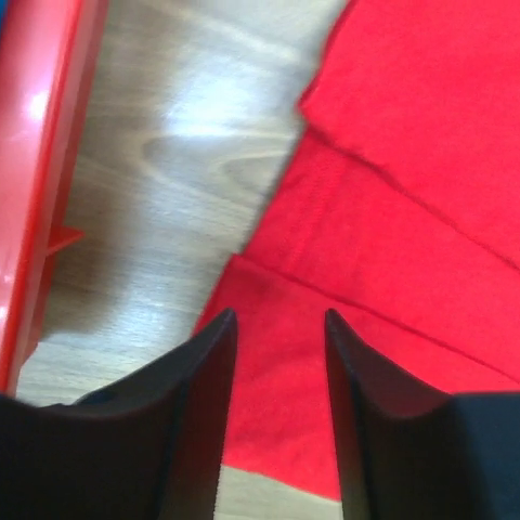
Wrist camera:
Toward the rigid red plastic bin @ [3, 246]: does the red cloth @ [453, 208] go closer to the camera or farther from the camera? closer
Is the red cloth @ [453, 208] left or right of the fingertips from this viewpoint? right
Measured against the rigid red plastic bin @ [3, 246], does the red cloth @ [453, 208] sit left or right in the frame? right
